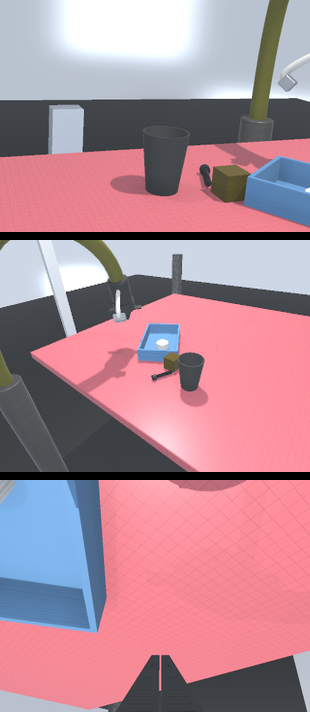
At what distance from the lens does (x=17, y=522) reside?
0.673ft

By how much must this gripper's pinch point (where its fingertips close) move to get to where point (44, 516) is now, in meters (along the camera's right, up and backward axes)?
(-0.090, 0.095, -0.070)

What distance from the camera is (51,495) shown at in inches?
7.15

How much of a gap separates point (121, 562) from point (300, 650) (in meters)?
0.29

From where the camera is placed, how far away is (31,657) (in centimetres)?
46.8

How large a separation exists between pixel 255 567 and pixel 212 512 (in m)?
0.07

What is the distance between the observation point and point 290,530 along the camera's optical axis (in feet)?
0.62

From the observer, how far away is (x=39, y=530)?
210 mm

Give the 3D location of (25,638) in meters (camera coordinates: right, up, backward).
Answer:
(-0.206, -0.069, -0.401)

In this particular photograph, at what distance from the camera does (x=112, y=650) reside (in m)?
0.41

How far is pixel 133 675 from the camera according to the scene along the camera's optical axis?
0.50 meters

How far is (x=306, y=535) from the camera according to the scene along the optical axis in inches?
7.47

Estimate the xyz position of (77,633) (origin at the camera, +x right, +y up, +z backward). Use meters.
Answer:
(-0.113, -0.055, -0.367)

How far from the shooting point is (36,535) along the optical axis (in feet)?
0.70

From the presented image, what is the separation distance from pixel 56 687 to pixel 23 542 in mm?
505

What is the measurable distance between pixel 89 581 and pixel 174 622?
155 millimetres

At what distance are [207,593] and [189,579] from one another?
29 millimetres

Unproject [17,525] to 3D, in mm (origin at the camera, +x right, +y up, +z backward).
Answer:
(-113, 58, -208)

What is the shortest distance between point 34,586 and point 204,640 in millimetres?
230
